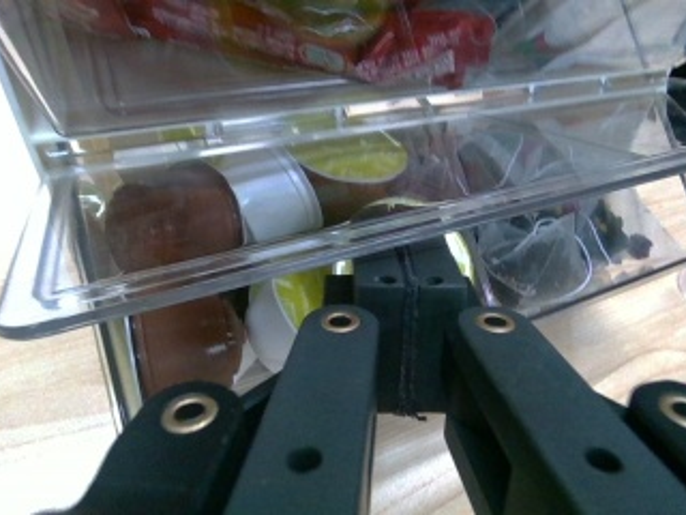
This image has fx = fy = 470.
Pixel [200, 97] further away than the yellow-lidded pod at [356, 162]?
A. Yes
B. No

B

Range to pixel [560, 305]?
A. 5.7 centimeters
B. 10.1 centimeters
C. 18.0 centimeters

C

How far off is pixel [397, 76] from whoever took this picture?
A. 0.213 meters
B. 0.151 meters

B

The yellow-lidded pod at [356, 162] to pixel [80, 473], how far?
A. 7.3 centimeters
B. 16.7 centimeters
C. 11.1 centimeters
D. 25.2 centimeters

B

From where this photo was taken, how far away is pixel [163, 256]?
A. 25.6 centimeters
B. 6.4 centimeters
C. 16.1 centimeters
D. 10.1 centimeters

C

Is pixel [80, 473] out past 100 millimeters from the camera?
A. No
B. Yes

B

